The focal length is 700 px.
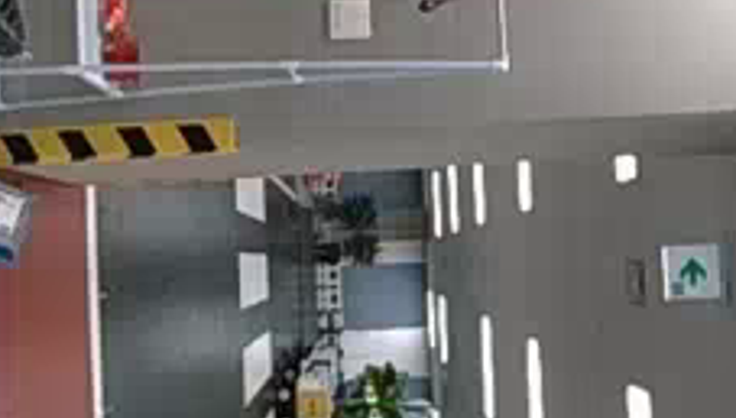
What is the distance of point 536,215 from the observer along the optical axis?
6206mm

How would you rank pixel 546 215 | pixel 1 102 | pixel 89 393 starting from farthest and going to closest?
pixel 546 215, pixel 89 393, pixel 1 102

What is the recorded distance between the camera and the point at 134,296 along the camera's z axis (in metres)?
3.561

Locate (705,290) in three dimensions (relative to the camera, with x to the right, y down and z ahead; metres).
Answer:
(1.383, 0.339, 3.011)

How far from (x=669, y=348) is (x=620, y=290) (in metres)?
0.674

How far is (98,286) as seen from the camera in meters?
3.051

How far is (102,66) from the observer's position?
1.767 meters

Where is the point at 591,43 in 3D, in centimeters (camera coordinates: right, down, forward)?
(64.4, -48.0, 213.0)

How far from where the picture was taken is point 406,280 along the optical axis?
11295 millimetres

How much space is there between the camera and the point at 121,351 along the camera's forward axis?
3292 mm

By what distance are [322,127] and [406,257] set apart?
9.301 m

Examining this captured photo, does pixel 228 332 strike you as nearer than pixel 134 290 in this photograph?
No

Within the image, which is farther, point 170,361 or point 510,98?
point 170,361

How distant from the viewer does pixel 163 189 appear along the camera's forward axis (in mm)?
4196

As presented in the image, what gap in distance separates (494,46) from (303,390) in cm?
734.3

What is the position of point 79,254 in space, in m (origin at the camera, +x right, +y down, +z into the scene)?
(-1.216, 0.190, 2.851)

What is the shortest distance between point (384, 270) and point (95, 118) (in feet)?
30.767

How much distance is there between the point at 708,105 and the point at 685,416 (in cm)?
201.3

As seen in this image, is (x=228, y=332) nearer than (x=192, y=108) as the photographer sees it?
No

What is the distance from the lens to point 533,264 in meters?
6.349

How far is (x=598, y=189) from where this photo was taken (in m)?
4.664

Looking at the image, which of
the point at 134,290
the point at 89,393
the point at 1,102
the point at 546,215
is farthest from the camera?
the point at 546,215

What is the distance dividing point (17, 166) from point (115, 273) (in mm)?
1129
